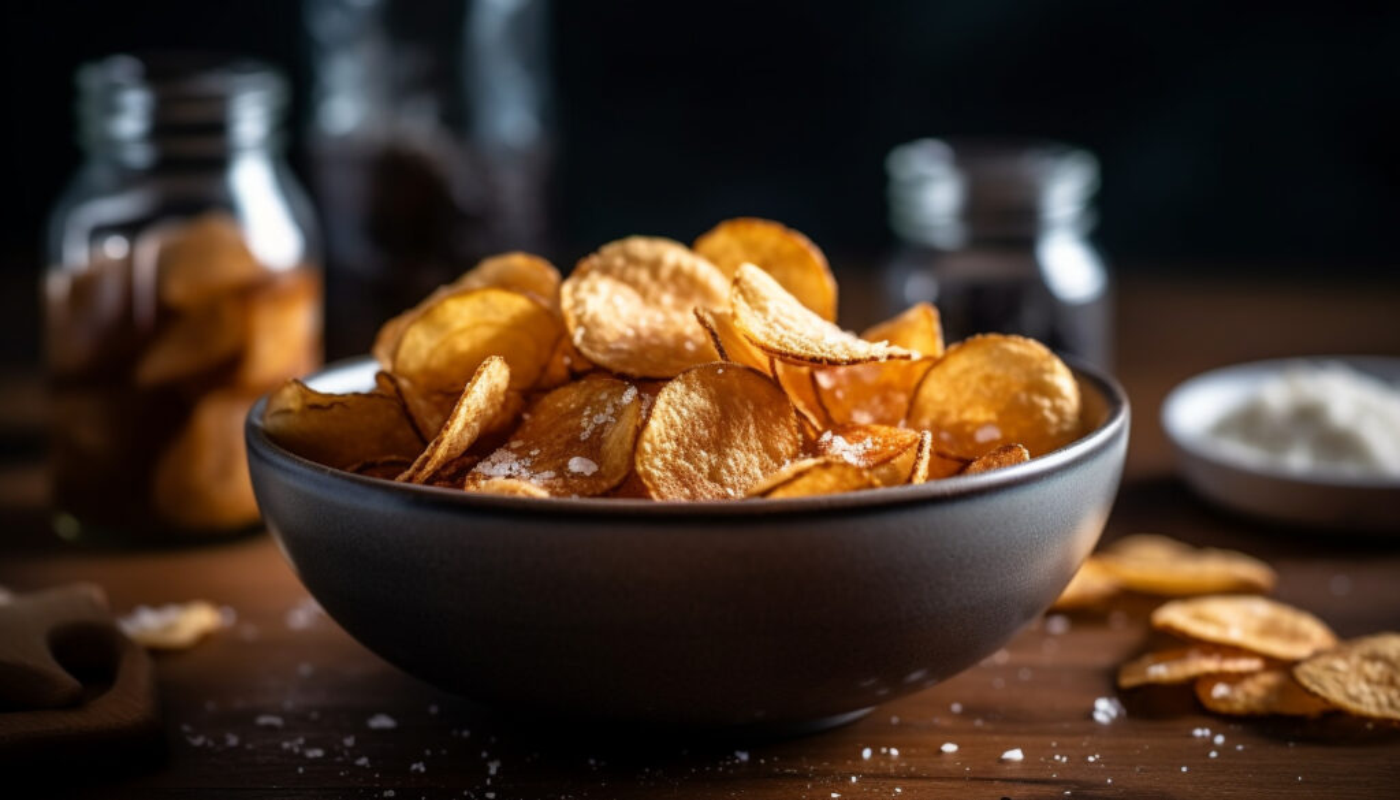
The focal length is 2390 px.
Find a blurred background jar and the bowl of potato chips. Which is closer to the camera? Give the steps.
Blurred background jar: at (172, 294), depth ≈ 73.2 cm
Bowl of potato chips: at (688, 484), depth ≈ 52.9 cm
Depths: 52.9 < 73.2
Answer: bowl of potato chips
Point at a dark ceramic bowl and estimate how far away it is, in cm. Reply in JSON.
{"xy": [689, 584], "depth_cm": 50.2}
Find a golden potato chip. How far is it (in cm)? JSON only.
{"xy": [1183, 568], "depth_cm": 67.6}
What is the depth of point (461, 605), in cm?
51.6
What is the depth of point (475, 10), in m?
0.957
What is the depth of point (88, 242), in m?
0.760
